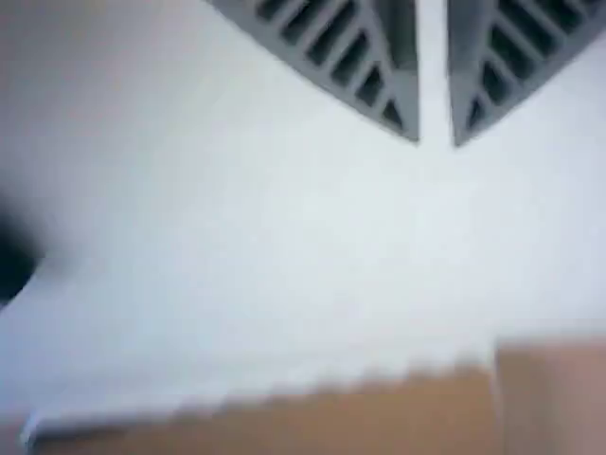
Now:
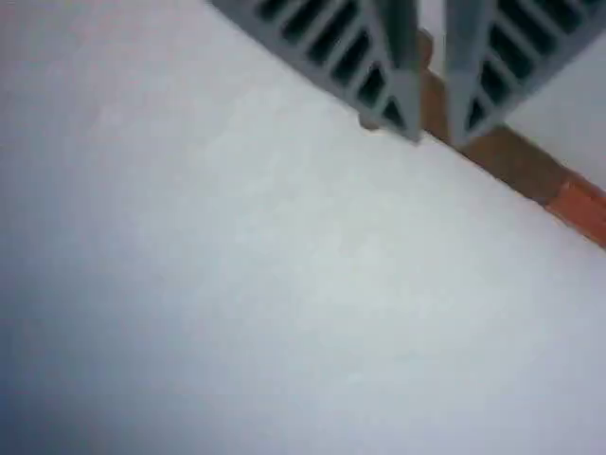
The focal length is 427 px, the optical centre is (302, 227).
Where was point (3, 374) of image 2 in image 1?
out of view
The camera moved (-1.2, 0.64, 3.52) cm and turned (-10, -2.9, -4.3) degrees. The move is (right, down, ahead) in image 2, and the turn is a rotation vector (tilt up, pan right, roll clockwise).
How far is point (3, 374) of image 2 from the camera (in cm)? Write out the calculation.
In image 1: out of view, so can't triangulate
Depth ≈ 17.2 cm
